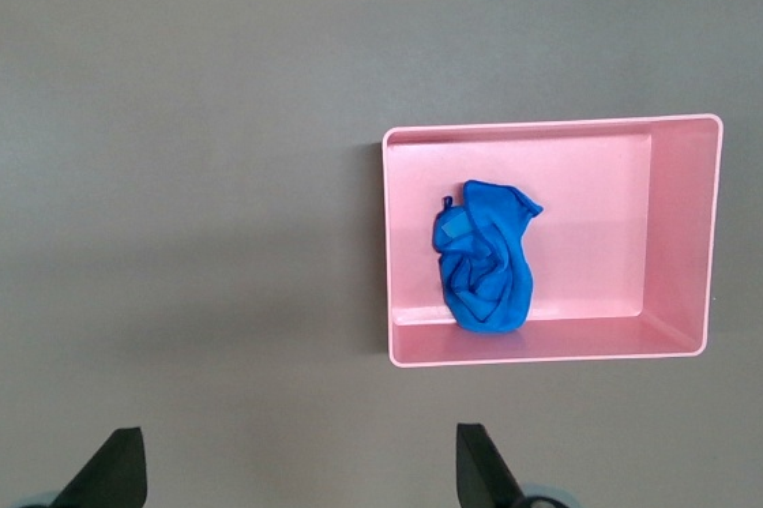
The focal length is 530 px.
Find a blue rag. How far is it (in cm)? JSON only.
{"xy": [478, 233], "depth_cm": 58.5}
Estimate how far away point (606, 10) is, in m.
0.563
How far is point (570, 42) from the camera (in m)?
0.570
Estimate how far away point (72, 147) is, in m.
0.606
